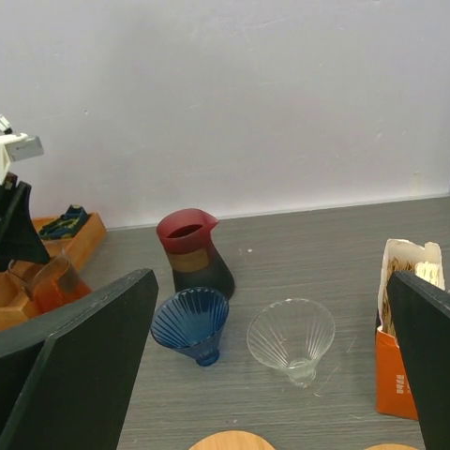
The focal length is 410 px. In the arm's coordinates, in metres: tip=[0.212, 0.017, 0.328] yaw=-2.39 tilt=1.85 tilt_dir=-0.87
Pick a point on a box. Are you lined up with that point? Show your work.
Box: pixel (394, 394)
Spot straight below the gripper: below the picture
Gap right in the picture ≈ 0.073 m
Gap up in the picture ≈ 0.123 m
Picture right, in the arm's axes = (cos(yaw), sin(yaw)) = (cos(-2.39), sin(-2.39)) = (-0.731, -0.683)
Picture up, in the arm's axes = (-sin(yaw), cos(yaw)) = (0.683, -0.731)
Move = gap right × picture right + gap up × picture up = 0.073 × (-0.731, -0.683) + 0.123 × (0.683, -0.731) = (0.031, -0.140) m
Target = tip + move = (0.212, 0.017) + (0.031, -0.140) = (0.243, -0.123) m
Distance to move = √(0.031² + (-0.140)²) = 0.143 m
Lined up (within 0.02 m)? 0.143 ≥ 0.02, so no
